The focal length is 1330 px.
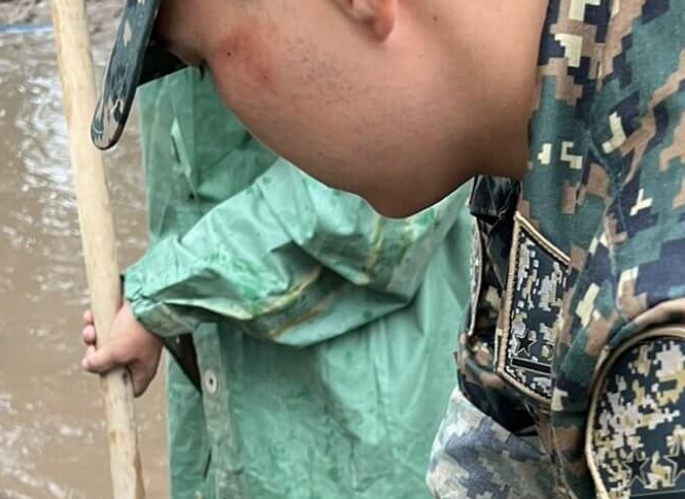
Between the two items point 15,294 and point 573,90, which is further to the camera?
point 15,294

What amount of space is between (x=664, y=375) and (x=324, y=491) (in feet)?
4.96

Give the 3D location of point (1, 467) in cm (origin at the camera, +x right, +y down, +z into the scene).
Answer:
(-105, 67, 420)

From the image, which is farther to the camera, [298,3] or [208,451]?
[208,451]

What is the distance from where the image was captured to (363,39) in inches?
42.3

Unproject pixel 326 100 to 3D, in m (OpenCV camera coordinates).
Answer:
(-0.01, -0.12, 1.11)

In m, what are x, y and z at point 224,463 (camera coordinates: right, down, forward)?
(-0.21, 0.38, 2.42)

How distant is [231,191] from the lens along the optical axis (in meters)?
2.38

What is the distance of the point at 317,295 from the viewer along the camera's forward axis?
2218 mm

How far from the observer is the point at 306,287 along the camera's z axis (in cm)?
218

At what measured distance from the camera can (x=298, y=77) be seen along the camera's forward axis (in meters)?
1.11

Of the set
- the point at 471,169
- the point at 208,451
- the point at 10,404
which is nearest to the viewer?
the point at 471,169

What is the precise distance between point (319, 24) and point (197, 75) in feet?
3.91

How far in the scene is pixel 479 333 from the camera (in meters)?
1.39

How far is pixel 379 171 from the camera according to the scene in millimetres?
1166

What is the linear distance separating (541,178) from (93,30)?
28.2ft

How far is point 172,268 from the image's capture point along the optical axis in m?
2.23

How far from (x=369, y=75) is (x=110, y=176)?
5.69 m

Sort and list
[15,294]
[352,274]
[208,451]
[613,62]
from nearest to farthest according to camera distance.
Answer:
[613,62] < [352,274] < [208,451] < [15,294]

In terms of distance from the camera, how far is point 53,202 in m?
6.43

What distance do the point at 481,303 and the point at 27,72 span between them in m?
7.80

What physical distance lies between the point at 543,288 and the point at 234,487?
1379 millimetres

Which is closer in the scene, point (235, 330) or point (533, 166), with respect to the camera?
point (533, 166)
